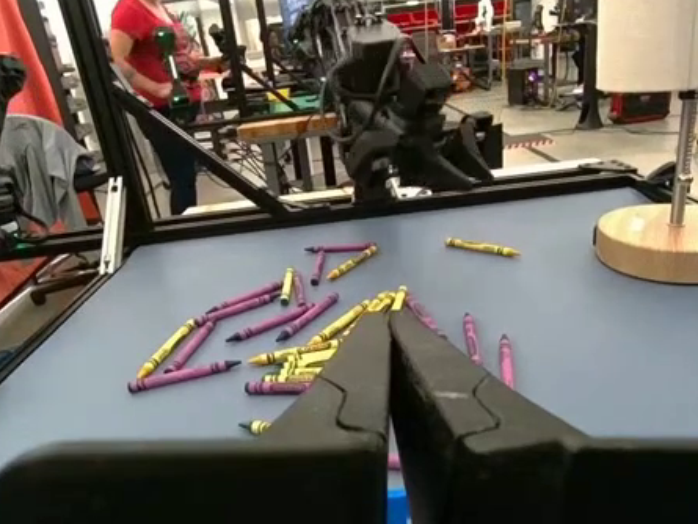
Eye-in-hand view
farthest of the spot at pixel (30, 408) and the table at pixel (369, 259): table at pixel (369, 259)
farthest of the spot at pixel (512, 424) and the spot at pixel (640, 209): spot at pixel (640, 209)
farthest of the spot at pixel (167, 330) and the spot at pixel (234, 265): spot at pixel (234, 265)
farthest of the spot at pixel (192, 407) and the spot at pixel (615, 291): spot at pixel (615, 291)
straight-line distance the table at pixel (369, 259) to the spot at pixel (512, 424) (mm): 551
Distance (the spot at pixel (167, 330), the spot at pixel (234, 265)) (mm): 159
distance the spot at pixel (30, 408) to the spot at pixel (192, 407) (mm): 142
